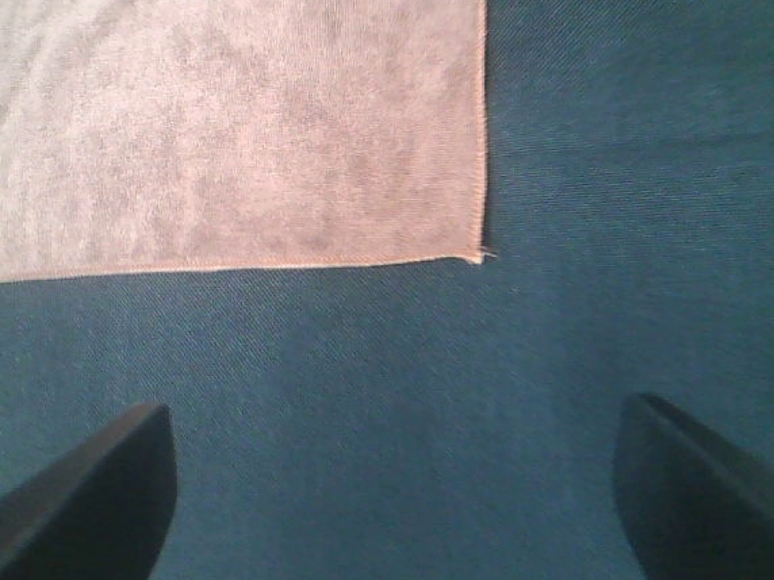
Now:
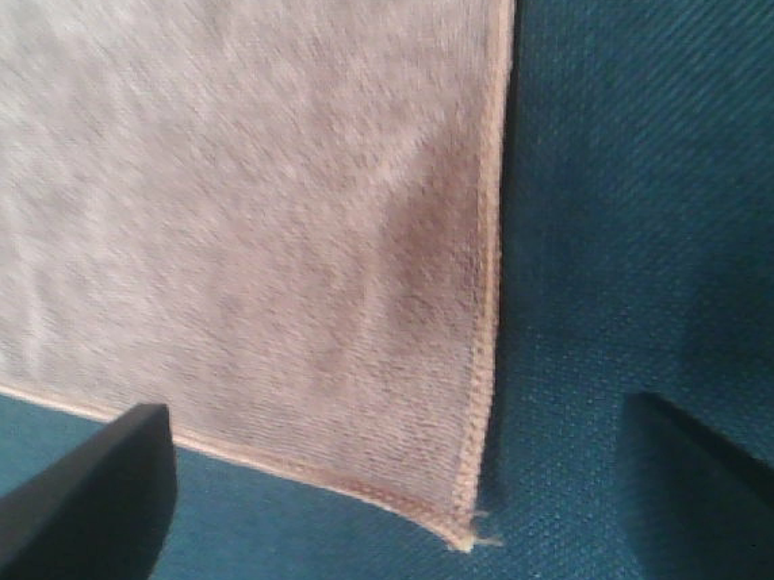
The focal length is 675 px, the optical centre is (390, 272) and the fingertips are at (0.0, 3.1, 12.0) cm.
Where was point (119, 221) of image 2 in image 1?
[261, 141]
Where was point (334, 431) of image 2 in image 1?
[394, 234]
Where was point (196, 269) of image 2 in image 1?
[311, 159]
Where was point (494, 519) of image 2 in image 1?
[492, 248]
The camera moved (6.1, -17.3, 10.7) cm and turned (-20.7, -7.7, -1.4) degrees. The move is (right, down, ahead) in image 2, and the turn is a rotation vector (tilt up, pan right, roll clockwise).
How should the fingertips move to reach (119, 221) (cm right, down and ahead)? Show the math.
Match in image 1: (261, 141)
Lens distortion: small
Corrected for the turn = (261, 141) rotated by (20.7, 7.7, 1.4) degrees = (349, -142)
Shift in y = -142 − 221 = -363 px
Pixels from centre = -142 − 272 = -414 px
Depth = (focal length × move down − pixels from centre × move ahead) / shift = (675 × (-17.3) − (-414) × 10.7) / (-363) = (-11677.5 − (-4429.8)) / (-363) = -7247.7 / (-363) = 20.0 cm
Right of the camera = (x − centre x) × depth / focal length = (119 − 390) × 20.0 / 675 = -8.0 cm
Down from the camera = (y − centre y) × depth / focal length = (221 − 272) × 20.0 / 675 = -1.5 cm
Offset = (right, down, depth) − fingertips = (-8.0, -1.5, 20.0) − (0.0, 3.1, 12.0) = (-8.0, -4.6, 8.0) cm
Between the fingers? no
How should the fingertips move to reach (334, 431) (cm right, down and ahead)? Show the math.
Match in image 1: (394, 234)
Lens distortion: small
Corrected for the turn = (394, 234) rotated by (20.7, 7.7, 1.4) degrees = (495, -28)
Shift in y = -28 − 431 = -459 px
Pixels from centre = -28 − 272 = -300 px
Depth = (focal length × move down − pixels from centre × move ahead) / shift = (675 × (-17.3) − (-300) × 10.7) / (-459) = (-11677.5 − (-3210)) / (-459) = -8467.5 / (-459) = 18.4 cm
Right of the camera = (x − centre x) × depth / focal length = (334 − 390) × 18.4 / 675 = -1.5 cm
Down from the camera = (y − centre y) × depth / focal length = (431 − 272) × 18.4 / 675 = 4.3 cm
Offset = (right, down, depth) − fingertips = (-1.5, 4.3, 18.4) − (0.0, 3.1, 12.0) = (-1.5, 1.2, 6.4) cm
Between the fingers? no
